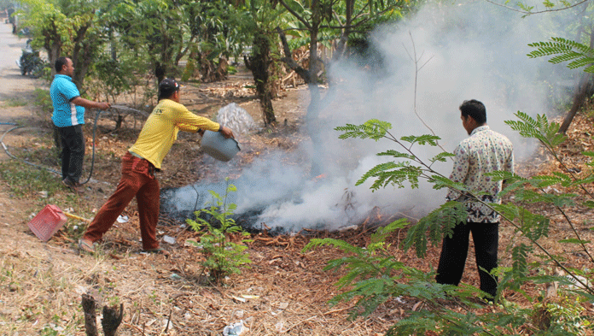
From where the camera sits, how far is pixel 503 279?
67.2 inches

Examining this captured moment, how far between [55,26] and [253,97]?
6291 mm

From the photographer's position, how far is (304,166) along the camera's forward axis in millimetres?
7160

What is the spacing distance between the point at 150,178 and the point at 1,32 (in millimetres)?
32933

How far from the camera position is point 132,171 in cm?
381

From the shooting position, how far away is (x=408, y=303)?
3.46 metres

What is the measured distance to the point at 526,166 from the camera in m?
6.28

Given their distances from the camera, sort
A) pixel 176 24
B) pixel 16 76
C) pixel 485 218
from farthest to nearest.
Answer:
pixel 16 76 → pixel 176 24 → pixel 485 218

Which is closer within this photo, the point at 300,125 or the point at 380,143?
the point at 380,143

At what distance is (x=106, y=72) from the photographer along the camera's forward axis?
306 inches

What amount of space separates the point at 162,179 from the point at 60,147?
1.54 metres

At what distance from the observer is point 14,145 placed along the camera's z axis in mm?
6570

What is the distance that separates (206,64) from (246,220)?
9823 mm

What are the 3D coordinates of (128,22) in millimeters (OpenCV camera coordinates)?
(-3250, -2798, 7984)

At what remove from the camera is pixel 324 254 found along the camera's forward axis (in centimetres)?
443

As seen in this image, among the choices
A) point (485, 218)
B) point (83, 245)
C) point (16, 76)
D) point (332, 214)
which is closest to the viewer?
point (485, 218)

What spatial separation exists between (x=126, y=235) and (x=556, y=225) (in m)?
4.63

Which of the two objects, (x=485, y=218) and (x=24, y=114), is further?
(x=24, y=114)

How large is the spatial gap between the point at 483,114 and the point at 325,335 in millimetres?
2042

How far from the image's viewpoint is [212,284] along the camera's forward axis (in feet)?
12.0

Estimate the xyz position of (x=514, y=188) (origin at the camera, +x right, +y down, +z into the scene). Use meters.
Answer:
(0.83, 0.08, 1.58)

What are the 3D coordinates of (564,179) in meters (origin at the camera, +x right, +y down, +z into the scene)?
(1.00, 0.04, 1.54)

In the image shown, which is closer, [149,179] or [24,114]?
[149,179]
